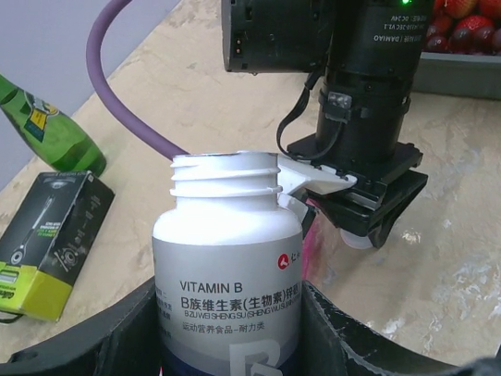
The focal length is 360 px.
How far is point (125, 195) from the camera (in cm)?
49.0
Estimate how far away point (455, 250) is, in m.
0.31
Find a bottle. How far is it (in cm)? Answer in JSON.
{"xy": [48, 131], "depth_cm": 45.4}
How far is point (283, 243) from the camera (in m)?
0.11
